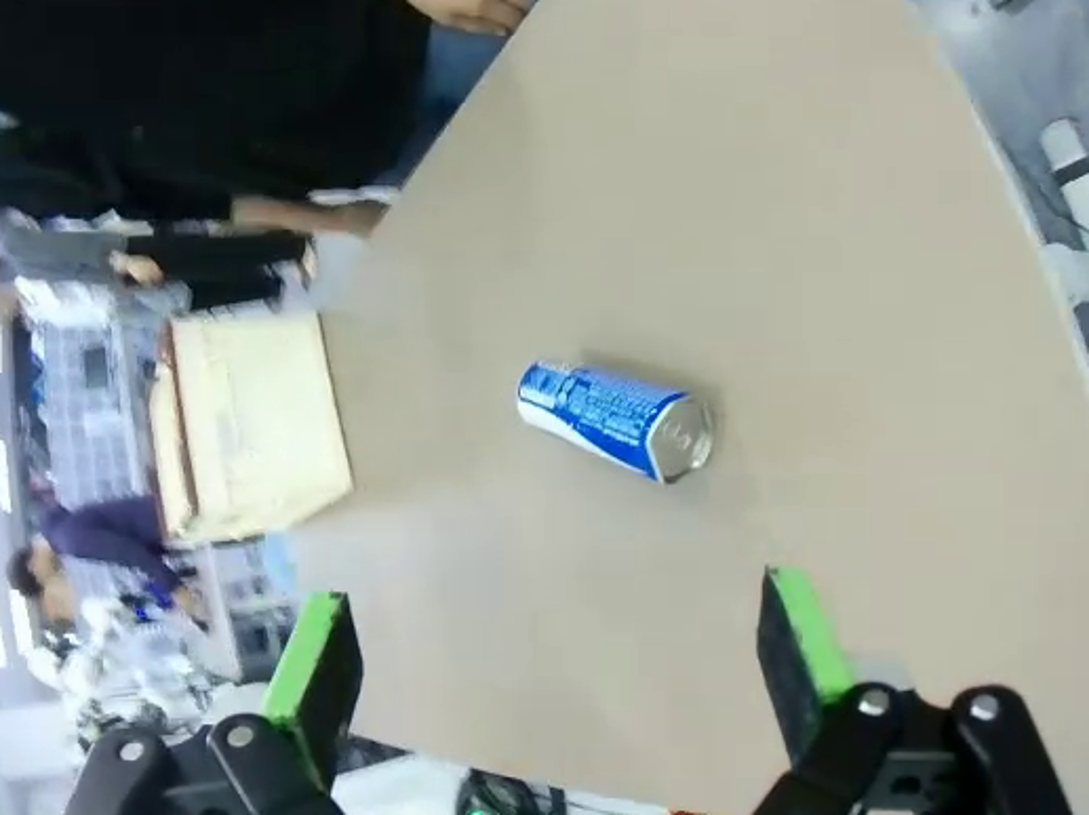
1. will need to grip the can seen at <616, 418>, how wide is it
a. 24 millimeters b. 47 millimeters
b. 47 millimeters
